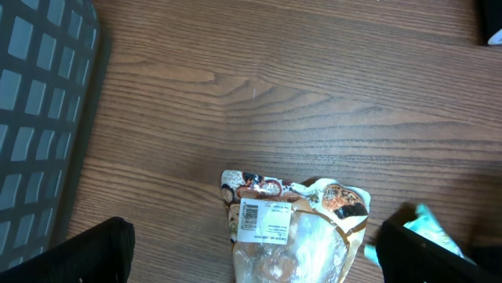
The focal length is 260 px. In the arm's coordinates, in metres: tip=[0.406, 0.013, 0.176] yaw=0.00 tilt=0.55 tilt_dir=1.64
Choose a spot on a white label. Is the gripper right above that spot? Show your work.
White label: at (263, 215)
Going straight down, the gripper lands at: (257, 191)
Error right in the image ~ 0.007 m
Error up in the image ~ -0.022 m
Image right, in the arm's axes = (cos(yaw), sin(yaw)) = (cos(0.00), sin(0.00)) = (1.000, 0.000)
Image up, in the arm's axes = (-sin(yaw), cos(yaw)) = (0.000, 1.000)
Move = error right * image right + error up * image up = 0.007 * (1.000, 0.000) + (-0.022) * (0.000, 1.000) = (0.007, -0.022) m
New position = tip + move = (0.406, 0.013) + (0.007, -0.022) = (0.413, -0.009) m
Distance to move = sqrt(0.007**2 + (-0.022)**2) = 0.023 m
Lined up (within 0.02 m)? 0.023 >= 0.02, so no
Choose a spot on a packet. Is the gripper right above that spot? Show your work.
Packet: at (296, 223)
Going straight down, the gripper lands at: (257, 191)
Error right in the image ~ 0.039 m
Error up in the image ~ -0.031 m
Image right, in the arm's axes = (cos(yaw), sin(yaw)) = (cos(0.00), sin(0.00)) = (1.000, 0.000)
Image up, in the arm's axes = (-sin(yaw), cos(yaw)) = (0.000, 1.000)
Move = error right * image right + error up * image up = 0.039 * (1.000, 0.000) + (-0.031) * (0.000, 1.000) = (0.039, -0.031) m
New position = tip + move = (0.406, 0.013) + (0.039, -0.031) = (0.445, -0.018) m
Distance to move = sqrt(0.039**2 + (-0.031)**2) = 0.050 m
Lined up (within 0.02 m)? 0.050 >= 0.02, so no
